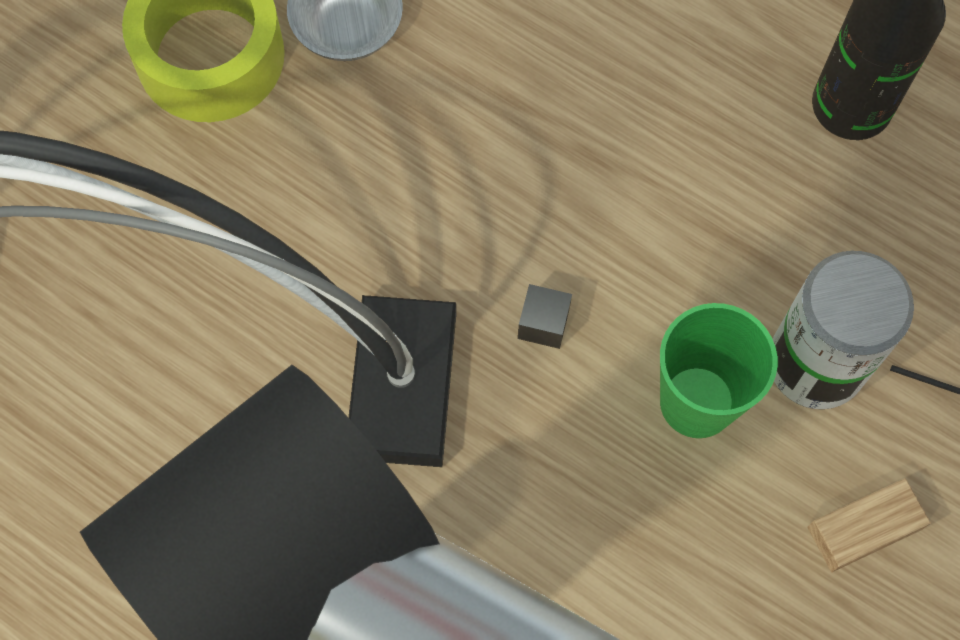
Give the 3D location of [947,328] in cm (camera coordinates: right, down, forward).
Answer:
(31.4, 0.6, 102.4)

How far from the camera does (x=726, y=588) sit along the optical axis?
37.98 inches

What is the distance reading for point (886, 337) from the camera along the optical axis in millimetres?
892

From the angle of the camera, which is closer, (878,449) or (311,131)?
(878,449)

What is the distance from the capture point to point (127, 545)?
47.7cm

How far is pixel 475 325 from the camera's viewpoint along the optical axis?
102.3cm

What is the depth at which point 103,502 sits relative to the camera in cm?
98.2

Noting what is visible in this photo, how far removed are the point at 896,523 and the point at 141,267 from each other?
524 mm

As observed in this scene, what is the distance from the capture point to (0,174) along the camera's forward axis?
793mm

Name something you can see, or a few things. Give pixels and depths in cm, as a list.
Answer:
- cup (714,368): 100.3 cm

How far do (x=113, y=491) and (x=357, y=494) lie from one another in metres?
0.542

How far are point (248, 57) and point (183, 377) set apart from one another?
22.2cm

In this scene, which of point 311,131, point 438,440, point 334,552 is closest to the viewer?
point 334,552

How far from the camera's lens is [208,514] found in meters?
0.476

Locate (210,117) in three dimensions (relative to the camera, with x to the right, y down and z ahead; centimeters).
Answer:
(-18.9, -14.2, 106.6)

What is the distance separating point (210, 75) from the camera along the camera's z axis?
3.384 ft

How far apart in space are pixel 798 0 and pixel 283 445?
0.741 meters

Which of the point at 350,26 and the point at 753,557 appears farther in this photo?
the point at 350,26
